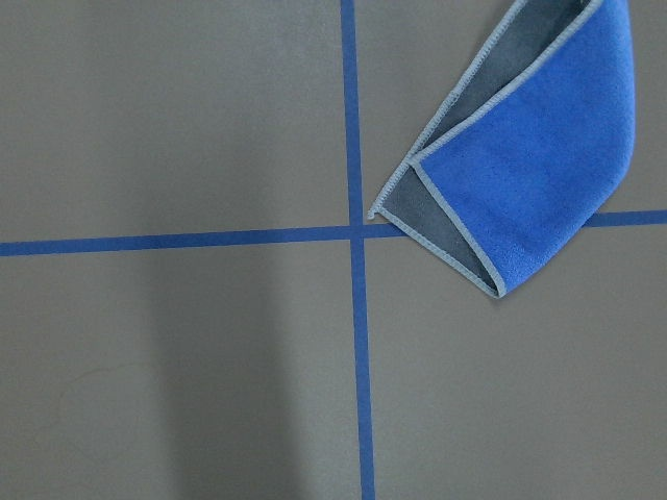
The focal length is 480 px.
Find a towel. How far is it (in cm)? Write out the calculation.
Location: (522, 153)
Endpoints: (460, 82), (613, 190)
Apparent size = sqrt((613 - 460)**2 + (190 - 82)**2) = 187 px
Real size ~ 13.1 cm
Depth = focal length * real size / apparent size = 480 * 13.1 / 187 = 33.6 cm
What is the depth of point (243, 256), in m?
0.357
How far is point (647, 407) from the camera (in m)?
0.356
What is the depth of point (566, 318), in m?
0.355
